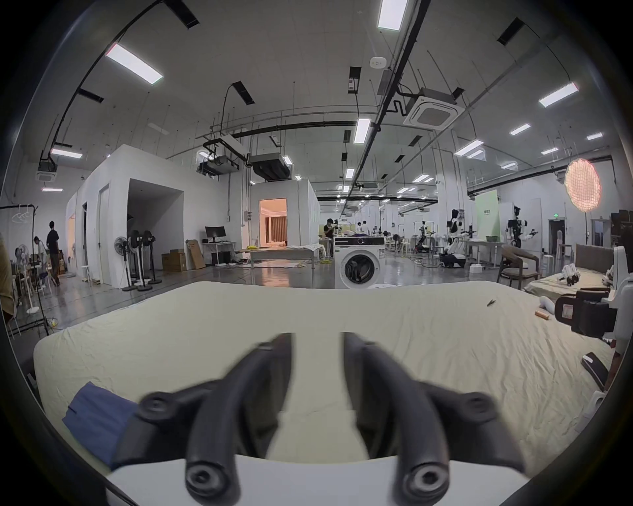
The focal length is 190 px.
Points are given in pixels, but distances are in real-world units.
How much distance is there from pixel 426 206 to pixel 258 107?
803.4 cm

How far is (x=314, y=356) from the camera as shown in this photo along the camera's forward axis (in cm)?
41.1

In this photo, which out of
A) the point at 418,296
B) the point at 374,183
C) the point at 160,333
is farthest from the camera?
the point at 374,183

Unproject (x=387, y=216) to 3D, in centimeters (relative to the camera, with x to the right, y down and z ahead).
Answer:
(310.3, -161.0, 771.8)

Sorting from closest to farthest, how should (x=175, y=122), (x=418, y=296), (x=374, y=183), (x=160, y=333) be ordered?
(x=160, y=333)
(x=418, y=296)
(x=175, y=122)
(x=374, y=183)

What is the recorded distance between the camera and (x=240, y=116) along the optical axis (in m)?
5.190

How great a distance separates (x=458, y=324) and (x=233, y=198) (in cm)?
727.6

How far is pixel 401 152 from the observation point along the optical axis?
775.4 centimetres

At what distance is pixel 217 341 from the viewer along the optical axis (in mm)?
450

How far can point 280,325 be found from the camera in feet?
1.895

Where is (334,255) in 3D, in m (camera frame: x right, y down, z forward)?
(0.199, 0.025, 2.119)

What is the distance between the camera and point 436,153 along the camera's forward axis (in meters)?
5.874

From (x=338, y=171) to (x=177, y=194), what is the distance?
693.6 cm

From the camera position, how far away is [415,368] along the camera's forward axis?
1.063ft

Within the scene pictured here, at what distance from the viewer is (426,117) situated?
269.5 centimetres

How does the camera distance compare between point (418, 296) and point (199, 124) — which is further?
point (199, 124)

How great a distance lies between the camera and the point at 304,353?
0.422 meters

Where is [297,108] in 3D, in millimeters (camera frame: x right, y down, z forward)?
(-642, -4698, 4877)

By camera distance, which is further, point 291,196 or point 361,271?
point 291,196

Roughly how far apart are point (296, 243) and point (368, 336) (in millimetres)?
6744

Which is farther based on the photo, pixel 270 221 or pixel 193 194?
pixel 270 221

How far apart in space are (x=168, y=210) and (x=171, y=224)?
46.8cm

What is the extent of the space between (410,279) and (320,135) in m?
6.881
